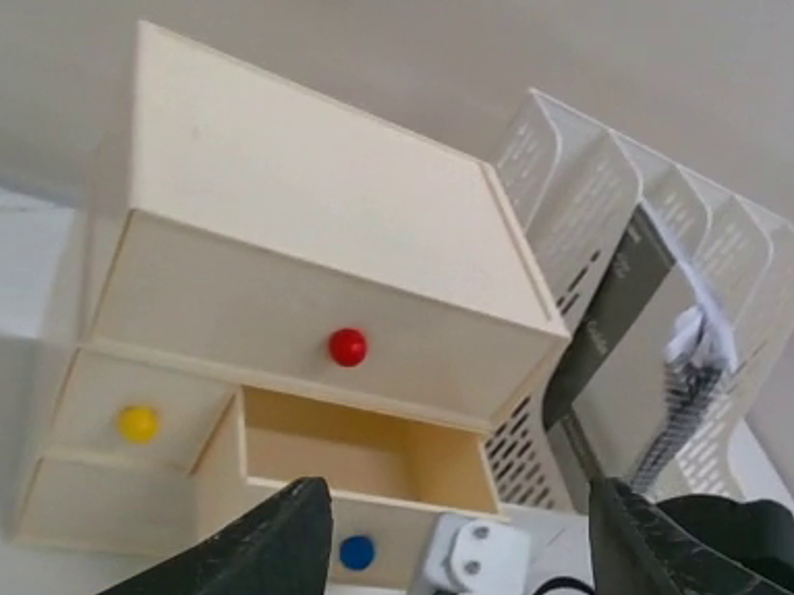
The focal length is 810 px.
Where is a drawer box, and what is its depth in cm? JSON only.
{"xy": [104, 384], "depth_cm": 38.0}
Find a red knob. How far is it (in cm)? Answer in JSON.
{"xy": [349, 347], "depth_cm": 39.3}
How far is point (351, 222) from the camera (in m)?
0.398
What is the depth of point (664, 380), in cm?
55.7
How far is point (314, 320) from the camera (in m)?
0.383
